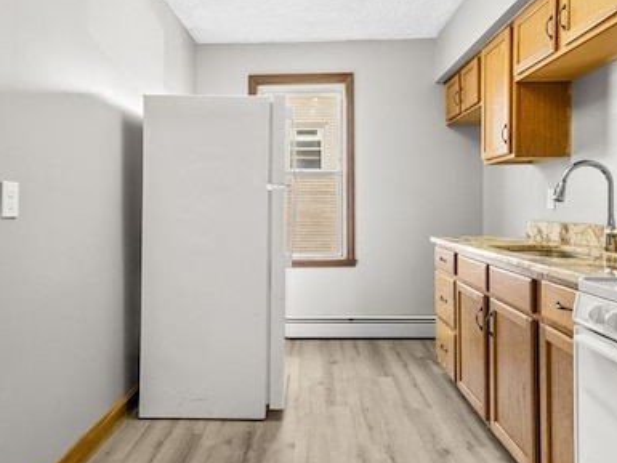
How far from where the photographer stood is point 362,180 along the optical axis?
478 cm

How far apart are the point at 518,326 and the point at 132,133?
88.1 inches

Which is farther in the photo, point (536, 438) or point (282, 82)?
point (282, 82)

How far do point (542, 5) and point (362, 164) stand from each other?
86.6 inches

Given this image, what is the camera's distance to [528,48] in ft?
9.72

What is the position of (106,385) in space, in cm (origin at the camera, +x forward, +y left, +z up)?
(285, 99, -75)

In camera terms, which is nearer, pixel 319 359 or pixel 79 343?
pixel 79 343

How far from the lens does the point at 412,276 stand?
188 inches

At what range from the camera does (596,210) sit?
9.38ft

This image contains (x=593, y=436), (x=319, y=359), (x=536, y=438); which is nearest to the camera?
(x=593, y=436)

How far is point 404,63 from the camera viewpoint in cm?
474

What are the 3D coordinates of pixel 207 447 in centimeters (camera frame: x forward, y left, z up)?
(270, 47, -99)

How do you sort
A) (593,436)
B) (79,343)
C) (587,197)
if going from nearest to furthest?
(593,436) → (79,343) → (587,197)

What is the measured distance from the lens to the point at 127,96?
3.12 m

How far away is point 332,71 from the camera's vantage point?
4755 mm

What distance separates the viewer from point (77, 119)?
2.45 metres

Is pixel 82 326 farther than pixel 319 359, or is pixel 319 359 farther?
pixel 319 359

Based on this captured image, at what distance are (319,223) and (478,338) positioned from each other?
227cm

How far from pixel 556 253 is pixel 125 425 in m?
2.29

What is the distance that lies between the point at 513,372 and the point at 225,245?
4.99 ft

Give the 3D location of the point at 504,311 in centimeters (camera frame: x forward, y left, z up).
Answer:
(245, -82, -34)

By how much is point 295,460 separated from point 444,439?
2.38 ft

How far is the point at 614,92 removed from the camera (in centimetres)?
266
